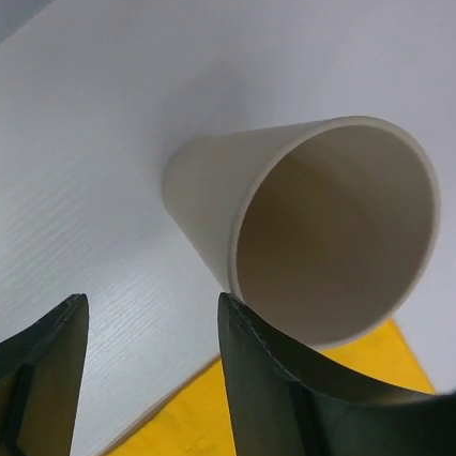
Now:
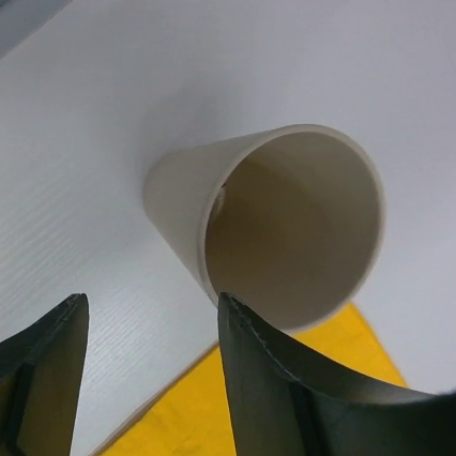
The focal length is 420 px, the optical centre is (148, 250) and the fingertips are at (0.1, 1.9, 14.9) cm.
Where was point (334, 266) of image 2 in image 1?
[378, 271]
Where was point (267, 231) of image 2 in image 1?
[298, 229]
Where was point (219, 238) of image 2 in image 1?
[248, 237]
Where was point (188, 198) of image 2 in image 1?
[215, 197]
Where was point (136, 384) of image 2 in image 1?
[149, 383]
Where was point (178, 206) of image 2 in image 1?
[202, 204]
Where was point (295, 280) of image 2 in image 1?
[331, 286]
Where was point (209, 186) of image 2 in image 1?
[244, 184]
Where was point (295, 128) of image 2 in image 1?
[345, 121]
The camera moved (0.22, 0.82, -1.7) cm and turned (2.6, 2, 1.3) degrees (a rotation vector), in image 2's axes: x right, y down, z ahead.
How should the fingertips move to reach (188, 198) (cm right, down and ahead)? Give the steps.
Same point in image 1: (215, 197)
Lens distortion: small
With the camera's turn undone = (215, 197) rotated by (-2.6, -2, -1.3) degrees = (199, 215)
Disparity in y = 215 - 198 = 17 px
Pixels from centre = 215 - 250 = -35 px
Depth = (focal length * move down - pixels from centre * move ahead) / disparity = (420 * 0.82 - (-35) * (-1.7)) / 17 = (344.4 - 59.5) / 17 = 284.9 / 17 = 16.8 cm
Right of the camera = (x - centre x) * depth / focal length = (188 - 148) * 16.8 / 420 = 1.6 cm
Down from the camera = (y - centre y) * depth / focal length = (198 - 250) * 16.8 / 420 = -2.1 cm
From the fingertips = (right, down, depth) - fingertips = (1.6, -2.1, 16.8) - (0.1, 1.9, 14.9) = (1.5, -4.0, 1.9) cm
Between the fingers? no
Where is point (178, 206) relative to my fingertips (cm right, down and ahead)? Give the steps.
Same point in image 1: (202, 204)
Lens distortion: small
With the camera's turn undone = (202, 204) rotated by (-2.6, -2, -1.3) degrees = (186, 222)
Disparity in y = 222 - 206 = 16 px
Pixels from centre = 222 - 250 = -28 px
Depth = (focal length * move down - pixels from centre * move ahead) / disparity = (420 * 0.82 - (-28) * (-1.7)) / 16 = (344.4 - 47.6) / 16 = 296.8 / 16 = 18.6 cm
Right of the camera = (x - centre x) * depth / focal length = (178 - 148) * 18.6 / 420 = 1.3 cm
Down from the camera = (y - centre y) * depth / focal length = (206 - 250) * 18.6 / 420 = -1.9 cm
From the fingertips = (right, down, depth) - fingertips = (1.3, -1.9, 18.6) - (0.1, 1.9, 14.9) = (1.2, -3.8, 3.7) cm
Between the fingers? no
